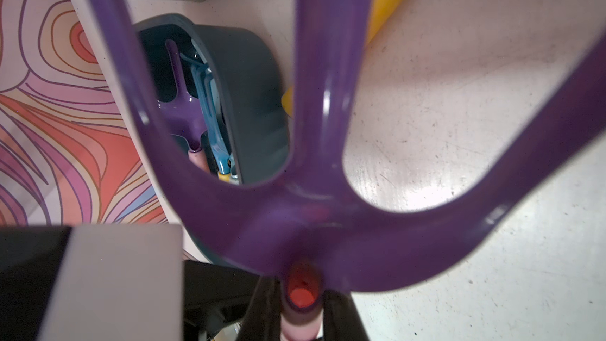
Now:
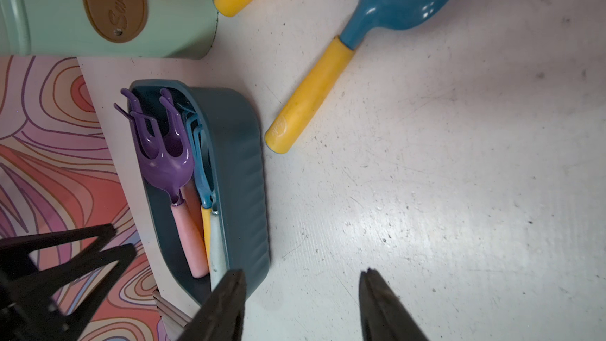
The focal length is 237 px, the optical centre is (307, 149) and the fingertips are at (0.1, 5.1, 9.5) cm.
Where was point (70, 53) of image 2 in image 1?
out of view
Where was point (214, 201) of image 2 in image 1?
[232, 165]
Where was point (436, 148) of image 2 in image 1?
[506, 125]
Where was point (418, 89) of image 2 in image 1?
[495, 44]
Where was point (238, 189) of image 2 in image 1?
[255, 152]
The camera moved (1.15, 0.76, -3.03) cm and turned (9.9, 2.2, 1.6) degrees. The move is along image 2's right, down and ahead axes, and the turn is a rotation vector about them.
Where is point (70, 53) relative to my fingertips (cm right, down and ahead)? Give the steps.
Match in image 1: out of view, so can't triangulate
Depth ≈ 18.6 cm
Right of the camera ≈ -18.7 cm
Down from the camera ≈ -7.0 cm
Offset = (right, down, depth) - fingertips = (-18.7, -7.0, 18.6) - (0.1, 5.1, 9.5) = (-18.8, -12.1, 9.1) cm
Between the fingers? no
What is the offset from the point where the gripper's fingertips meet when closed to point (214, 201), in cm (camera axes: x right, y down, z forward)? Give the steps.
Match in image 1: (232, 165)
Lens distortion: small, but non-square pixels can throw off triangulation
Depth ≈ 26.6 cm
Right of the camera ≈ -10.4 cm
Down from the camera ≈ 5.5 cm
Offset = (right, down, depth) - fingertips = (-10.4, 5.5, 26.6) - (0.1, 5.1, 9.5) = (-10.5, 0.4, 17.1) cm
Between the fingers? no
